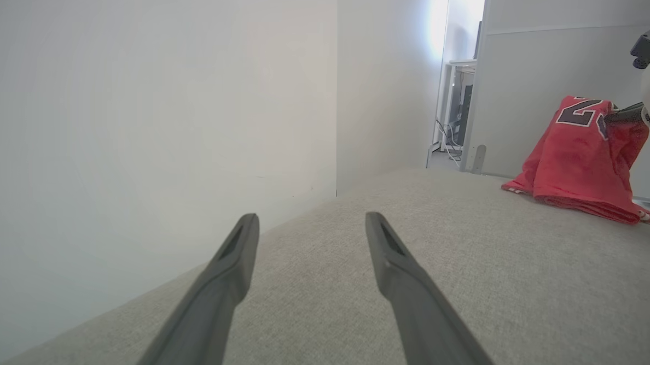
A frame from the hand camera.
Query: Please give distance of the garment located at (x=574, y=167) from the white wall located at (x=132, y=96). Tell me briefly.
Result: Around 597 mm, point to point.
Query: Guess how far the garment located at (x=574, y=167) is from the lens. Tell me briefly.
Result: Depth: 382 mm.
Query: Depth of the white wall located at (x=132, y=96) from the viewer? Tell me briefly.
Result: About 300 mm from the camera.
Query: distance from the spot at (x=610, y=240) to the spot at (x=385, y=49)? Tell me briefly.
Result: About 716 mm, straight-line.
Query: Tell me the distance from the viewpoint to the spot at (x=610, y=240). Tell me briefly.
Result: About 271 mm from the camera.
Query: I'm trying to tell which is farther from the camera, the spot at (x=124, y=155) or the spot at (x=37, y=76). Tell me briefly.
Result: the spot at (x=124, y=155)
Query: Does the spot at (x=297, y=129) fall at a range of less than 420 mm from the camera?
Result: no
